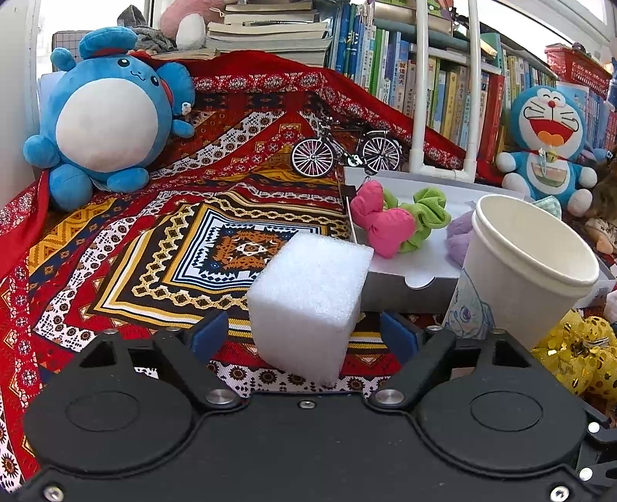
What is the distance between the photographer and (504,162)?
428 mm

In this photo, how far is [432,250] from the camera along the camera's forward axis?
254mm

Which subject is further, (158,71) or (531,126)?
(531,126)

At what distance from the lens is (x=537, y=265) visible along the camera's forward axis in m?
0.082

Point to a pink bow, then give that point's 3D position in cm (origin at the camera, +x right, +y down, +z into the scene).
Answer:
[381, 224], at (6.0, -1.5, 22.4)

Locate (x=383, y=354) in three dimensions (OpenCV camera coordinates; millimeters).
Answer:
(46, 66, 159)

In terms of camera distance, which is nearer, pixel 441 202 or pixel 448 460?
pixel 448 460

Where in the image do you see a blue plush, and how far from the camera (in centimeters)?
(104,116), 26.4 centimeters

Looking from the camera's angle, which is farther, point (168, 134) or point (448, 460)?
point (168, 134)

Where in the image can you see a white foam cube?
(308, 294)

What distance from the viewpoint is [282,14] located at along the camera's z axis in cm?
36.3

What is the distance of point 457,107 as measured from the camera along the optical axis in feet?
1.533

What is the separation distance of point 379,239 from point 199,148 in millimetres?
344

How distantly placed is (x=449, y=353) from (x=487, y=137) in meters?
0.555

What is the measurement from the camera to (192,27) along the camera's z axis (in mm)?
329

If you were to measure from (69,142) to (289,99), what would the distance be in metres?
0.321

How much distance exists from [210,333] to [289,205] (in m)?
0.223

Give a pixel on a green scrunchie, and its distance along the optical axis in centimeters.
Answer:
(428, 212), 22.8 centimeters

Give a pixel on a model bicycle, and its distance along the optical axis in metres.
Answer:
(343,151), 0.442 metres

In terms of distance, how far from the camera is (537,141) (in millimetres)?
372

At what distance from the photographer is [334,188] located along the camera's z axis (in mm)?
383

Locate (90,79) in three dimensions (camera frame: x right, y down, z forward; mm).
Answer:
(-269, -204, 238)
